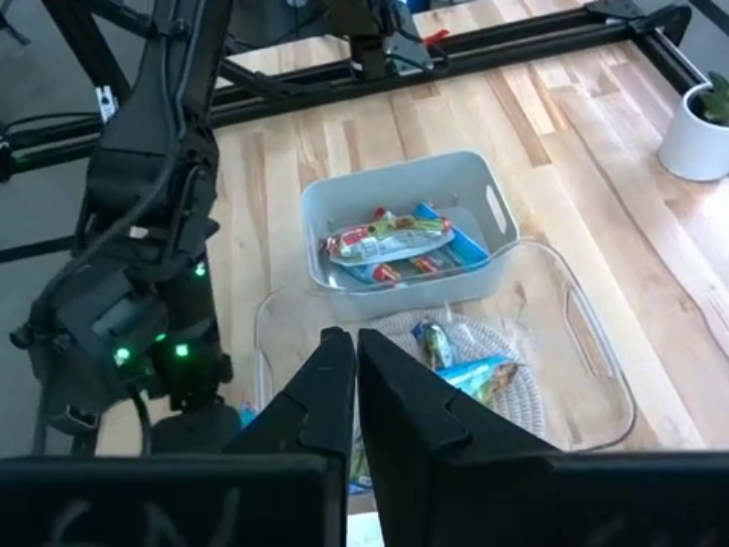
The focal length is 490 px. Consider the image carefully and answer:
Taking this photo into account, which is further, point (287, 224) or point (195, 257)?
point (287, 224)

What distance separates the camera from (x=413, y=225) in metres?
0.514

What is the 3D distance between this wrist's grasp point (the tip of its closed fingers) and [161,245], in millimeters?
234

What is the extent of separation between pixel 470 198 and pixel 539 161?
0.121 metres

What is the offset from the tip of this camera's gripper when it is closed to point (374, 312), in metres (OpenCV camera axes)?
(0.009, 0.021, 0.392)

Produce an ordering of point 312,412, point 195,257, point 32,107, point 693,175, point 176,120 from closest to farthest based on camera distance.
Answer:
1. point 312,412
2. point 176,120
3. point 195,257
4. point 693,175
5. point 32,107

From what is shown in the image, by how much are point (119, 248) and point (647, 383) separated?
0.445 metres

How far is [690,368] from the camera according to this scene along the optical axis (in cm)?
46.0

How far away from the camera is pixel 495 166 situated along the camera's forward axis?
62.3 centimetres

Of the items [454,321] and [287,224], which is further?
[287,224]

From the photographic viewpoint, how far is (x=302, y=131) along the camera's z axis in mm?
700

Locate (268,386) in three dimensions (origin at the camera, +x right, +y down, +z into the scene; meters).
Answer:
(-0.096, 0.112, 0.486)

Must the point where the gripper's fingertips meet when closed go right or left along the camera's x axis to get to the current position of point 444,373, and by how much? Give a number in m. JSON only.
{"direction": "right", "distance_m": 0.068}

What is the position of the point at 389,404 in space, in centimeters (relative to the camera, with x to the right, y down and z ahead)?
(0.4, 2.1, 8.0)

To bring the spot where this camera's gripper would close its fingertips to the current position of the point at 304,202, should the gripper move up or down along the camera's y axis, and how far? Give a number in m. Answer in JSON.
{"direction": "up", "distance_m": 0.092}

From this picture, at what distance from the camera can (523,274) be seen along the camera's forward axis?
531 millimetres

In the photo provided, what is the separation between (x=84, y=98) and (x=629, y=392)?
8.530ft

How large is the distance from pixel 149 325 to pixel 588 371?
0.379 m

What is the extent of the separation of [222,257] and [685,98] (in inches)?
20.88

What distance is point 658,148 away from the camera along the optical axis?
60.7 centimetres

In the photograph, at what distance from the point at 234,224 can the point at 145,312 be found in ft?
1.039

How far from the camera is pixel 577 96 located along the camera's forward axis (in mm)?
677

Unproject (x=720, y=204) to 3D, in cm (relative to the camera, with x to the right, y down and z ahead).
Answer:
(37.2, -7.3, 55.5)

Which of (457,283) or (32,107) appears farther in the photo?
(32,107)

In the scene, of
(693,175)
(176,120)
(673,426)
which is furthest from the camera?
(693,175)

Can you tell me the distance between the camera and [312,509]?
3.5 cm

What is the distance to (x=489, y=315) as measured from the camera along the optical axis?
507 millimetres
